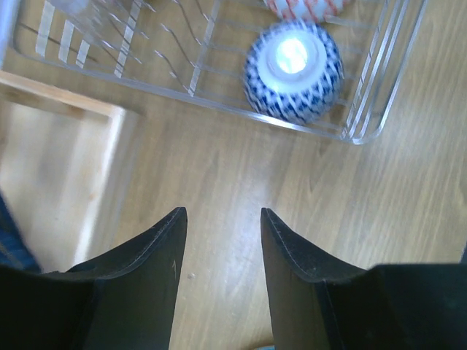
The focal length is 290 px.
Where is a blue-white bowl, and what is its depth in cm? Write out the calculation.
Location: (294, 69)
Edges: (280, 118), (309, 22)
Span in pixels = sqrt((309 - 280)^2 + (118 - 22)^2) = 100 px
Real span ≈ 9.9 cm
Distance from the camera = focal length * real span / span in pixels = 290 * 9.9 / 100 = 28.7 cm
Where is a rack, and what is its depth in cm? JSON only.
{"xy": [174, 49], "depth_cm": 39.2}
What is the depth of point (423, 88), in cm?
33.1
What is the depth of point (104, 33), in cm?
36.2
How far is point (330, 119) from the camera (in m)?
0.35
